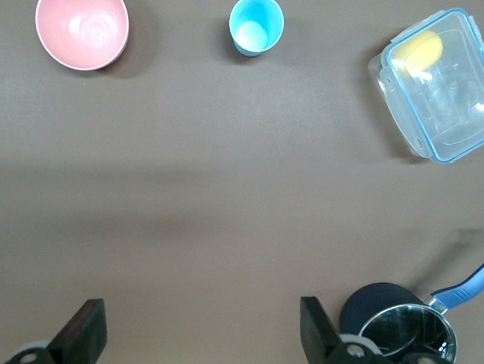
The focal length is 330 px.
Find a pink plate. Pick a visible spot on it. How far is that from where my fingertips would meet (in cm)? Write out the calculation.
Where the fingertips would meet: pixel (204, 301), depth ≈ 16.4 cm
Pink plate: pixel (82, 19), depth ≈ 52.3 cm
Ahead = object depth - fingertip depth = 52.3 - 16.4 = 35.9 cm
Right of the fingertips ≈ -21.8 cm
Down from the fingertips ≈ -31.7 cm
Distance = √(ahead² + right² + down²) = √(35.9² + (-21.8)² + (-31.7)²) = 52.6 cm
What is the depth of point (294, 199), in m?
0.585
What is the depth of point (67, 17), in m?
0.516
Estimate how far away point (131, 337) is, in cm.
62.0
